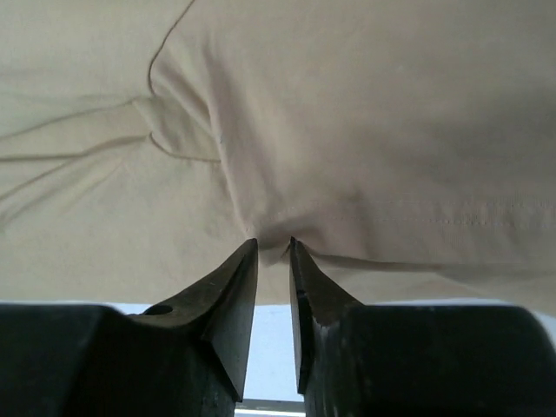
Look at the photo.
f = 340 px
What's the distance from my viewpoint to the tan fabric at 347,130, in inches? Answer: around 5 inches
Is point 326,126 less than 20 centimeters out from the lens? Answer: yes
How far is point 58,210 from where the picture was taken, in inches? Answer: around 8 inches
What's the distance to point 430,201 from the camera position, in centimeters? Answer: around 15 centimeters
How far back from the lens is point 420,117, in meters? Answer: around 0.13 meters
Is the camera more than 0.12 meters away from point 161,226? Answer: yes
